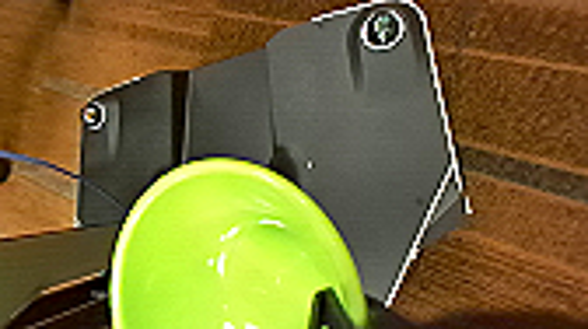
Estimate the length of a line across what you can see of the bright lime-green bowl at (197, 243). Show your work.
Real size ≈ 9.7 cm
Edges: (117, 243), (344, 243)
Apparent size = 344 − 117 = 227 px
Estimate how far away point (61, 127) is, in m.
1.108
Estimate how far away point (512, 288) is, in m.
0.586
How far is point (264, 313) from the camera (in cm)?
15.5
